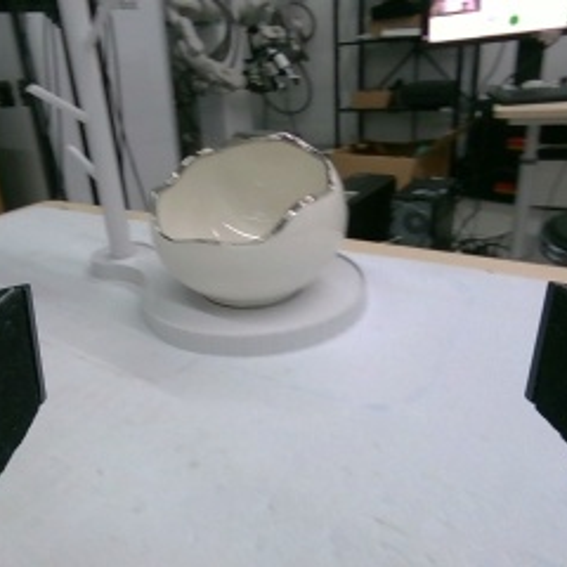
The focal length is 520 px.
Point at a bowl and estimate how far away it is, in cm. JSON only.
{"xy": [251, 206], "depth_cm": 39.9}
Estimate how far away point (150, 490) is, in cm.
22.8
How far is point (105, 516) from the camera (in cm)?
21.7
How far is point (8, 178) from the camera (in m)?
2.608
